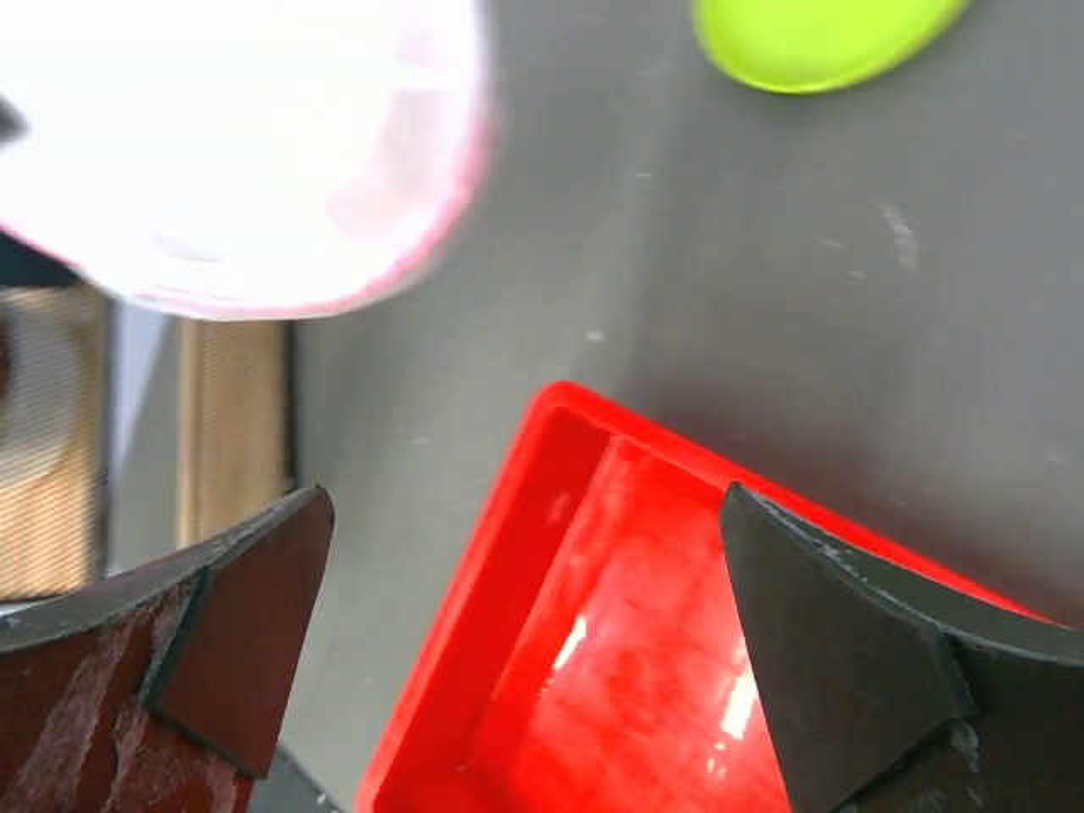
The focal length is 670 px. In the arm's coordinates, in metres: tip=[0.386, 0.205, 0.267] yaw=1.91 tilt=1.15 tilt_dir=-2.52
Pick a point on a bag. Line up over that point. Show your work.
Bag: at (256, 153)
Where the gripper would land: (772, 527)
Offset right in the image ≈ -0.091 m
Offset up in the image ≈ 0.108 m
Image right, in the arm's axes = (cos(yaw), sin(yaw)) = (cos(1.91), sin(1.91)) = (-0.333, 0.943)
Image up, in the arm's axes = (-sin(yaw), cos(yaw)) = (-0.943, -0.333)
Move = offset right × image right + offset up × image up = -0.091 × (-0.333, 0.943) + 0.108 × (-0.943, -0.333) = (-0.072, -0.122) m
Target = tip + move = (0.386, 0.205) + (-0.072, -0.122) = (0.314, 0.083) m
Length of the move = √((-0.072)² + (-0.122)²) = 0.142 m
Lined up to begin with (within 0.02 m)? 0.142 ≥ 0.02, so no
